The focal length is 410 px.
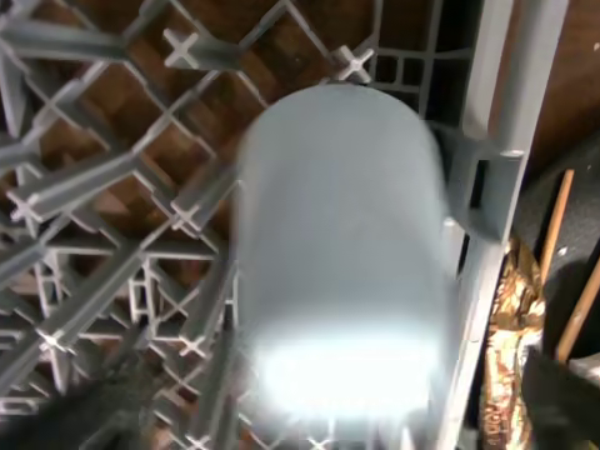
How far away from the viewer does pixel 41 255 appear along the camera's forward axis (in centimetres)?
23.3

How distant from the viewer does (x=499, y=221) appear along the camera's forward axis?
0.439ft

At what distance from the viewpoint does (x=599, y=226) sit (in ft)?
0.759

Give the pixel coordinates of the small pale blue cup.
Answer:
[339,250]

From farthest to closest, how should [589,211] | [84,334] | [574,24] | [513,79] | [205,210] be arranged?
1. [84,334]
2. [589,211]
3. [574,24]
4. [205,210]
5. [513,79]

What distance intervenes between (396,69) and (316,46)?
40 millimetres

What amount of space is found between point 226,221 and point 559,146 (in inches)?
7.71

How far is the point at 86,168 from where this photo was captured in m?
0.176

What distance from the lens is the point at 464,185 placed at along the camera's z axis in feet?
0.496

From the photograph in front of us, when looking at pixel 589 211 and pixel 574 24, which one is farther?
pixel 589 211

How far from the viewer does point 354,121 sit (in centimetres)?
11.9

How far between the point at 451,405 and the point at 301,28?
188 mm

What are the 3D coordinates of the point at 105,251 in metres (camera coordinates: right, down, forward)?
(-0.105, 0.015, 0.232)

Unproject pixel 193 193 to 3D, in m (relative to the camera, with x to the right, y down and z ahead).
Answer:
(-0.038, -0.012, 0.151)

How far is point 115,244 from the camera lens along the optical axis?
0.755ft

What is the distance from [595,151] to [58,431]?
264 mm

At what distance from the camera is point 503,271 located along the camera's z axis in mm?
224

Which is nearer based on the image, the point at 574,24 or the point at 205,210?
the point at 205,210
